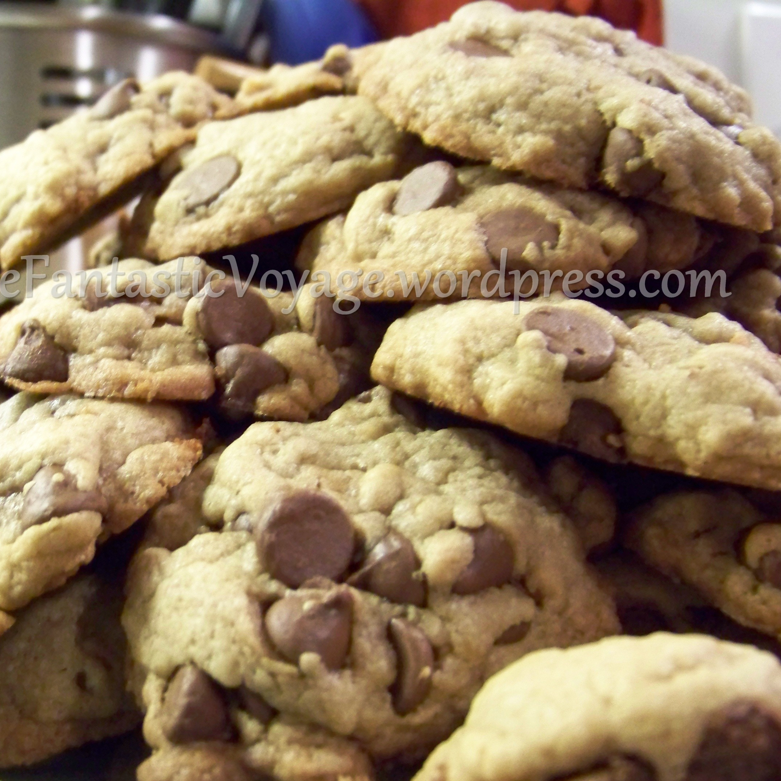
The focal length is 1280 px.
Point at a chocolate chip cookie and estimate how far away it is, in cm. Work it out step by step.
Location: (344, 602)
Edge pixels: (145, 723), (540, 491)
Size in pixels = √((540 − 145)² + (723 − 491)²) = 458 px
Physical size ≈ 6.6 cm
Distance = focal length × physical size ÷ size in pixels = 1280 × 6.6 ÷ 458 = 18.4 cm
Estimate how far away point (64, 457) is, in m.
0.197
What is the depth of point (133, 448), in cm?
20.3
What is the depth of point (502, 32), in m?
0.236
